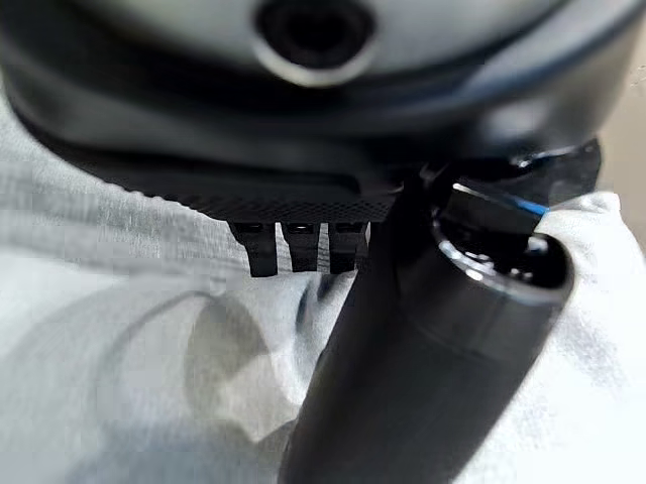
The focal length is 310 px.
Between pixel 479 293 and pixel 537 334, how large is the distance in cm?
1.5

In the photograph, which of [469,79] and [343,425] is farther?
[343,425]

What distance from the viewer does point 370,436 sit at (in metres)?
0.073

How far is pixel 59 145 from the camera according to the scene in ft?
0.206

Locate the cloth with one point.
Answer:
(151,362)

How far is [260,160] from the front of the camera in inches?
2.42

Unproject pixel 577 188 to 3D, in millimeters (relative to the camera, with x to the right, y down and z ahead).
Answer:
(58, -16, 74)

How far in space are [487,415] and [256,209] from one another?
7.4 centimetres

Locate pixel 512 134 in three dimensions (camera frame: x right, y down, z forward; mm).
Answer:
(33, -23, 58)

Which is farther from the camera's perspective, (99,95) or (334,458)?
(334,458)

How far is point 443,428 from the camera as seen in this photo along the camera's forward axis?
0.067 metres

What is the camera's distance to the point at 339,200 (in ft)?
0.242

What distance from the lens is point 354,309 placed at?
7.5 cm

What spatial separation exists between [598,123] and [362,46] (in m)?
0.055

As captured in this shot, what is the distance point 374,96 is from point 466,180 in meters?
0.023

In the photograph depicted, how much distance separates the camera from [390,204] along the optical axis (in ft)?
0.252

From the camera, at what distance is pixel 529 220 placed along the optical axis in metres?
0.060

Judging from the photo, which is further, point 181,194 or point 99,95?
point 181,194
